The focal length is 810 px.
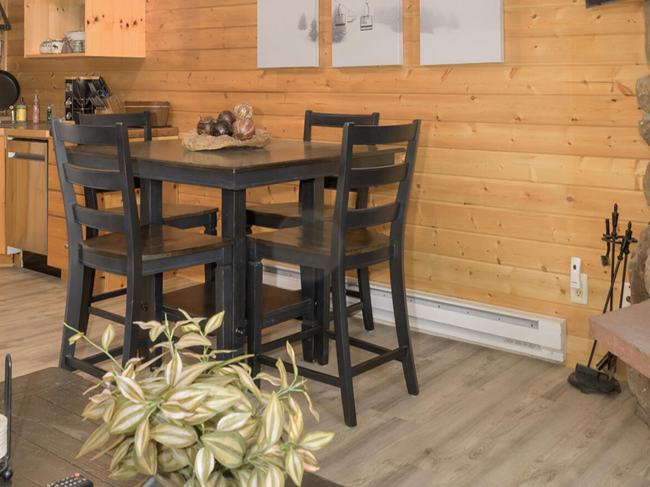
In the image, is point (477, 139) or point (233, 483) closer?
point (233, 483)

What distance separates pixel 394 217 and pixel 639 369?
3.28ft

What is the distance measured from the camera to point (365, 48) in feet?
13.1

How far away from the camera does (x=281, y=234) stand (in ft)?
9.94

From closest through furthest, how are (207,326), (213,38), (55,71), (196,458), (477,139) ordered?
(196,458) < (207,326) < (477,139) < (213,38) < (55,71)

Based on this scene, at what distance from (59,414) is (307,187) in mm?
1852

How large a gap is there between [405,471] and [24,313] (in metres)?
2.46

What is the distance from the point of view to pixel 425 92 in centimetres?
385

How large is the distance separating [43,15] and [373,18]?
266cm

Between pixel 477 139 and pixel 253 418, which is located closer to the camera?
pixel 253 418

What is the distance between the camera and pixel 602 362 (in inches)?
130

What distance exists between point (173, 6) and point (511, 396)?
3133mm

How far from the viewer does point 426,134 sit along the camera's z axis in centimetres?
386

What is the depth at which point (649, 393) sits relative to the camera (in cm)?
277

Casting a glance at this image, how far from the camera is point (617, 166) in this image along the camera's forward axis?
3295mm

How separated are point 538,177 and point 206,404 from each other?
2.83 metres

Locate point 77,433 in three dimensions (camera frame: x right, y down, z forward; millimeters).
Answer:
(-488, 368, 1626)

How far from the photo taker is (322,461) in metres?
2.57

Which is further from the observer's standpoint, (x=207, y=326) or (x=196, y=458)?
(x=207, y=326)

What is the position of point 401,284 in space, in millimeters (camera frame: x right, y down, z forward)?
(285, 147, 3088)

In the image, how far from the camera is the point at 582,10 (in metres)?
3.28

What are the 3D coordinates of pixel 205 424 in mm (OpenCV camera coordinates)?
(-141, 210, 973)

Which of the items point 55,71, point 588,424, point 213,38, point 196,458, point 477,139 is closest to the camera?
point 196,458
